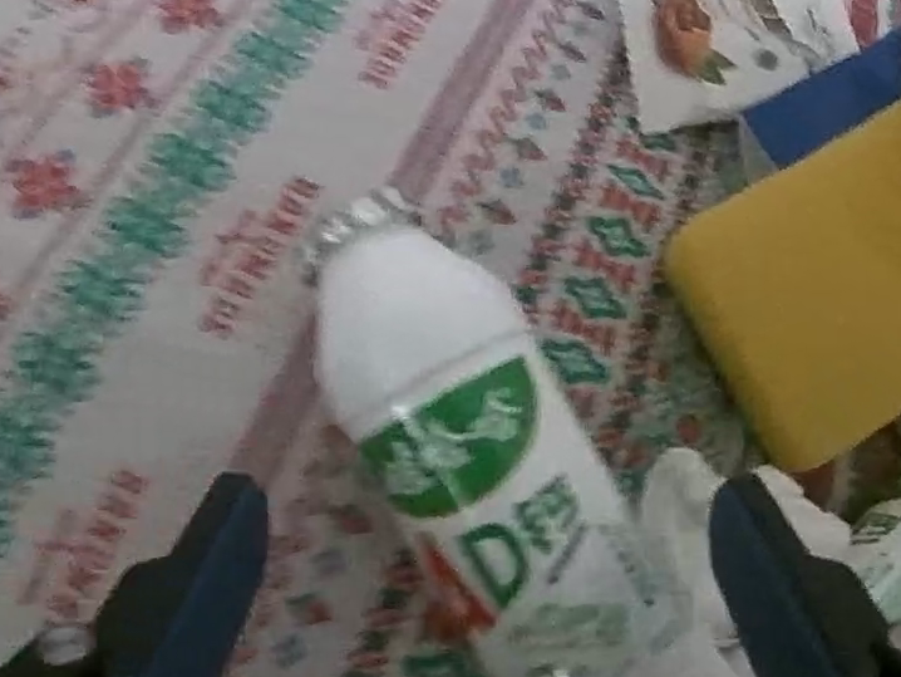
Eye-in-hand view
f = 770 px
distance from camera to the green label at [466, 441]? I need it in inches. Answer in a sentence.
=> In camera coordinates, the green label at [466, 441] has a depth of 4.6 in.
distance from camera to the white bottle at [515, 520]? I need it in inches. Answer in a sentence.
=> In camera coordinates, the white bottle at [515, 520] has a depth of 4.5 in.
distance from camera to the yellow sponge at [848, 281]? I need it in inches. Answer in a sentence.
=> In camera coordinates, the yellow sponge at [848, 281] has a depth of 5.8 in.
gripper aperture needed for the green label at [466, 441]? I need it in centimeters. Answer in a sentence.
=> For the green label at [466, 441], the width is 1.7 cm.
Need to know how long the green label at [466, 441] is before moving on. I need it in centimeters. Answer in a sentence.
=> The physical length of the green label at [466, 441] comes to roughly 2.8 cm.
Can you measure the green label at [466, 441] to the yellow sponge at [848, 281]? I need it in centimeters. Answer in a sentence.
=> The vector from the green label at [466, 441] to the yellow sponge at [848, 281] has a length of 8.8 cm.
